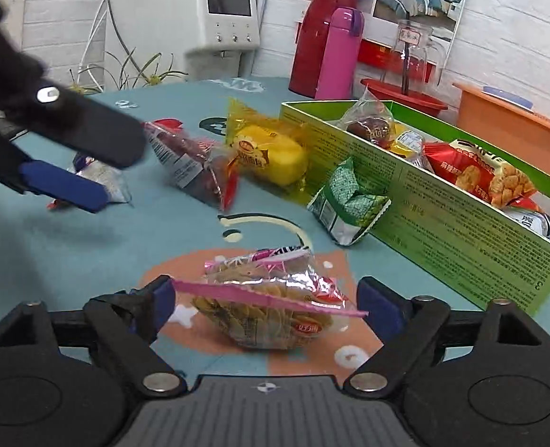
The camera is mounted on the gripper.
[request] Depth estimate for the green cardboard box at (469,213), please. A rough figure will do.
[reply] 0.20m
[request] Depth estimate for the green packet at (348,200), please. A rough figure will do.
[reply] 0.24m
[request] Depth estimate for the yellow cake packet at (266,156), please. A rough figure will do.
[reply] 0.28m
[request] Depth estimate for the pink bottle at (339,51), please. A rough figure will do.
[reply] 0.56m
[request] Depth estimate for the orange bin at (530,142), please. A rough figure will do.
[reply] 0.40m
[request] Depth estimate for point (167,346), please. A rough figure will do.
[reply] 0.16m
